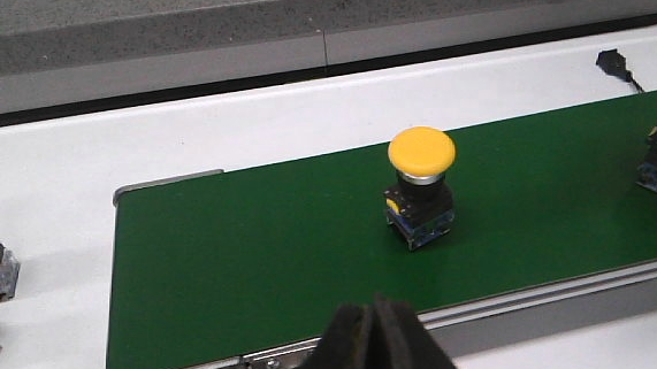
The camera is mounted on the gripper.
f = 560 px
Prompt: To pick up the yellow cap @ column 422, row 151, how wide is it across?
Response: 3.7 centimetres

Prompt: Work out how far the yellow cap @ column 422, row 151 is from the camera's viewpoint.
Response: 31.3 centimetres

